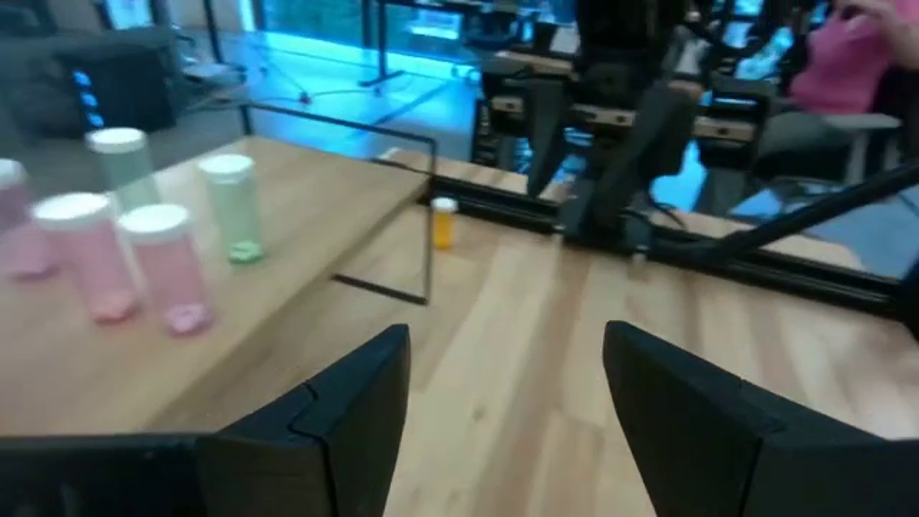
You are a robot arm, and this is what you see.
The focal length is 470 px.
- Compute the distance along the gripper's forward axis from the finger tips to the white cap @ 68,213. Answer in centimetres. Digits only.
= 10.1
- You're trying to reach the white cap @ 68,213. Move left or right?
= left
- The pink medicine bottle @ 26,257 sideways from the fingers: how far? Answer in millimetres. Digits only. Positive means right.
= -247
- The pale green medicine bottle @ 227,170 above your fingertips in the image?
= yes
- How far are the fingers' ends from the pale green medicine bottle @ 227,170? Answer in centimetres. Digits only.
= 21.5
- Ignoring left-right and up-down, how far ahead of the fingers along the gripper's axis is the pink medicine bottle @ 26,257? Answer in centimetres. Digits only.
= 13.7
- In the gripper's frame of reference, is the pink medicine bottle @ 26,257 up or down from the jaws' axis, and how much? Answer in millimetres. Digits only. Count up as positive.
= -27
